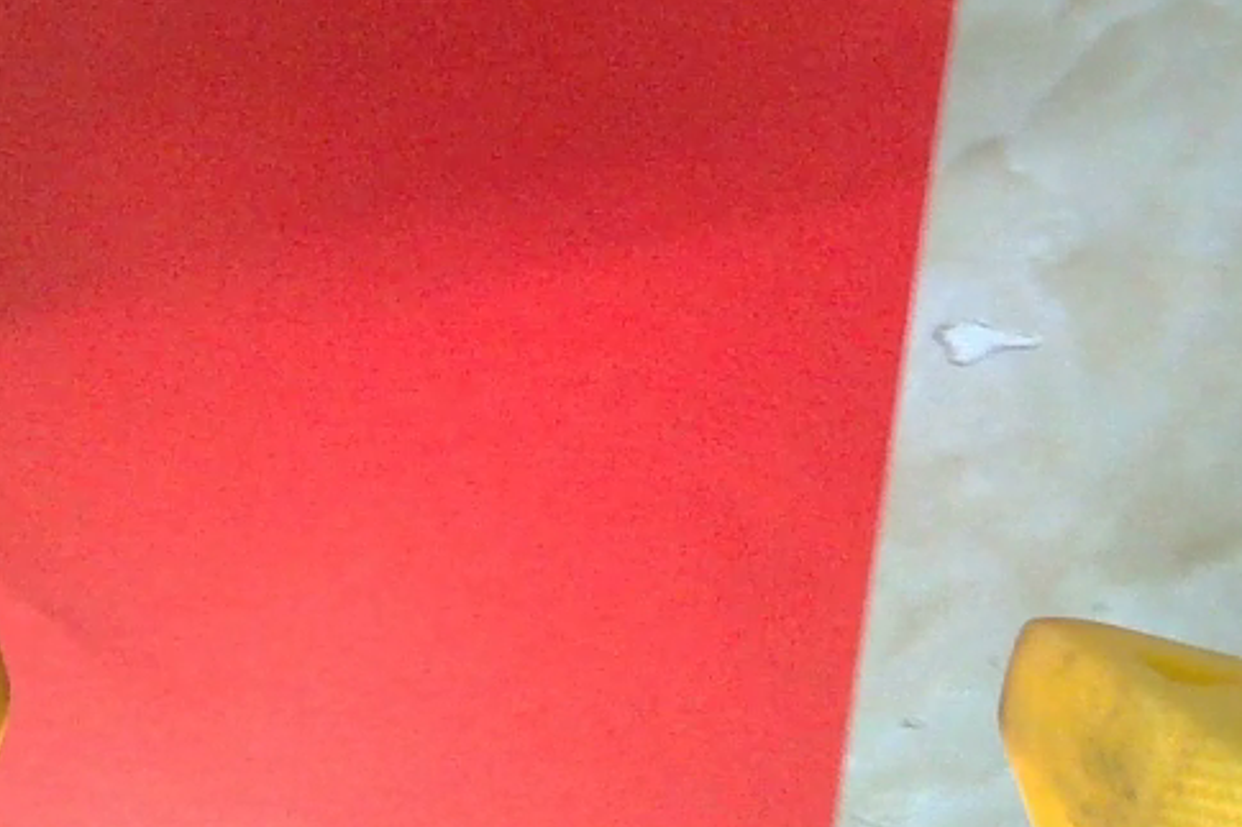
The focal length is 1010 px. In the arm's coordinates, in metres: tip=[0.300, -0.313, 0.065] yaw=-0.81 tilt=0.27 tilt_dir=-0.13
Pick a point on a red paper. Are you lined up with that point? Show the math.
Red paper: pixel (311, 172)
Spot straight below the gripper: (425, 440)
Offset right in the picture ≈ -0.014 m
Offset up in the picture ≈ 0.039 m
Picture right, in the arm's axes = (cos(yaw), sin(yaw)) = (cos(-0.81), sin(-0.81)) = (0.689, -0.724)
Picture up, in the arm's axes = (-sin(yaw), cos(yaw)) = (0.724, 0.689)
Move = offset right * picture right + offset up * picture up = -0.014 * (0.689, -0.724) + 0.039 * (0.724, 0.689) = (0.019, 0.037) m
Goal = tip + move = (0.300, -0.313) + (0.019, 0.037) = (0.319, -0.276) m
Length of the move = sqrt(0.019^2 + 0.037^2) = 0.042 m
Lined up (within 0.02 m)? 0.042 >= 0.02, so no
